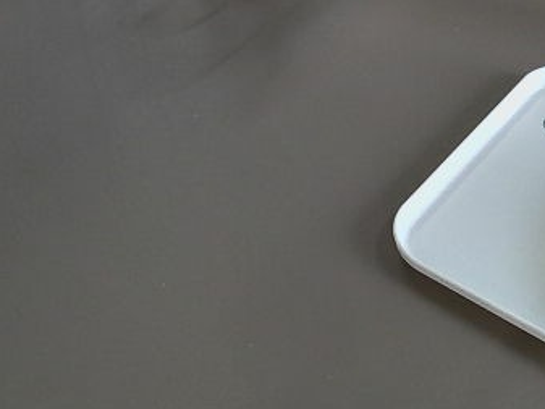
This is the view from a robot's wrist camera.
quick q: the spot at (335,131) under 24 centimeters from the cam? no
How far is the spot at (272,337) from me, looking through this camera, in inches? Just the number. 16.6
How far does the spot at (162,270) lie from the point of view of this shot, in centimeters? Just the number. 46.0
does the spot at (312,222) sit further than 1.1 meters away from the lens no
